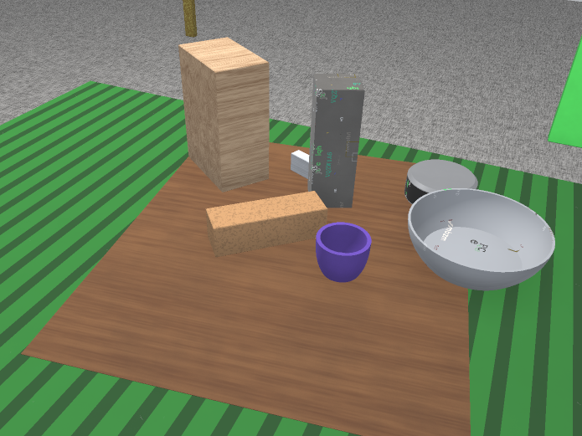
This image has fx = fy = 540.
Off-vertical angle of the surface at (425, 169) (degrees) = 90
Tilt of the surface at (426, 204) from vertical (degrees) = 15
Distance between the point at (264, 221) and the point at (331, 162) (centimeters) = 11.3
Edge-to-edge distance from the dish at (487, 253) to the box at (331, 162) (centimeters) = 7.8
